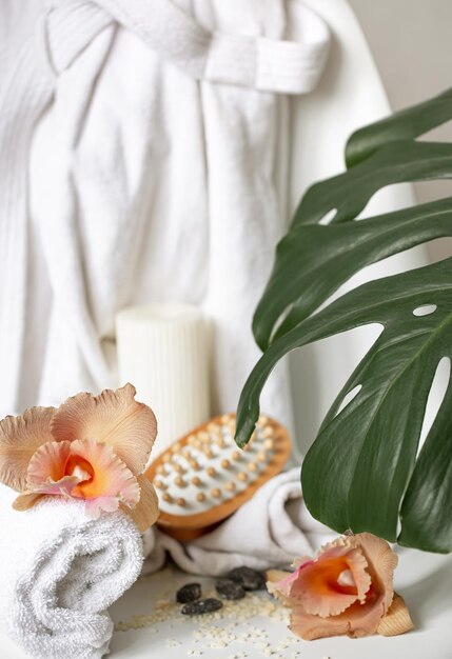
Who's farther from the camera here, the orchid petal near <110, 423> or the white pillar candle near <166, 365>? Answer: The white pillar candle
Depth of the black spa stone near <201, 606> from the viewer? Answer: 108.0 centimetres
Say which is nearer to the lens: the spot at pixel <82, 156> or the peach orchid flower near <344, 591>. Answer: The peach orchid flower near <344, 591>
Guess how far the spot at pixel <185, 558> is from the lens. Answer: 115.9 centimetres
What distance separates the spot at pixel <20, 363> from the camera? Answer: 124.7 centimetres
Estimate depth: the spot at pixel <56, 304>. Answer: 123.8 centimetres
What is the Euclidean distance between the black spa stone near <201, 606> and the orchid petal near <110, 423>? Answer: 15.5 centimetres
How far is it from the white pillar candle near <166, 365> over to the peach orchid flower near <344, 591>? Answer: 24.4 centimetres
